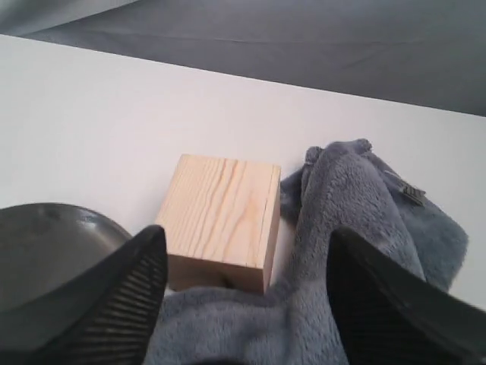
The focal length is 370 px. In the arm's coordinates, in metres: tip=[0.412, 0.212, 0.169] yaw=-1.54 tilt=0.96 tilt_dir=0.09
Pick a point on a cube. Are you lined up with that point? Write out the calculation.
Cube: at (222, 217)
Going straight down, the gripper lands at: (256, 341)
Gap right in the picture ~ -0.021 m
Gap up in the picture ~ 0.071 m
Picture right, in the arm's axes = (cos(yaw), sin(yaw)) = (cos(-1.54), sin(-1.54)) = (0.031, -1.000)
Picture up, in the arm's axes = (-sin(yaw), cos(yaw)) = (1.000, 0.031)
Move = gap right * picture right + gap up * picture up = -0.021 * (0.031, -1.000) + 0.071 * (1.000, 0.031) = (0.070, 0.023) m
Target = tip + move = (0.412, 0.212) + (0.070, 0.023) = (0.482, 0.235) m
Length of the move = sqrt(0.070**2 + 0.023**2) = 0.074 m
Lined up (within 0.02 m)? 0.074 >= 0.02, so no
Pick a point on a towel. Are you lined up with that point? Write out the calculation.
Towel: at (351, 199)
Going straight down, the gripper lands at: (256, 341)
Gap right in the picture ~ 0.072 m
Gap up in the picture ~ 0.100 m
Picture right, in the arm's axes = (cos(yaw), sin(yaw)) = (cos(-1.54), sin(-1.54)) = (0.031, -1.000)
Picture up, in the arm's axes = (-sin(yaw), cos(yaw)) = (1.000, 0.031)
Move = gap right * picture right + gap up * picture up = 0.072 * (0.031, -1.000) + 0.100 * (1.000, 0.031) = (0.102, -0.069) m
Target = tip + move = (0.412, 0.212) + (0.102, -0.069) = (0.514, 0.143) m
Length of the move = sqrt(0.102**2 + (-0.069)**2) = 0.123 m
Lined up (within 0.02 m)? 0.123 >= 0.02, so no
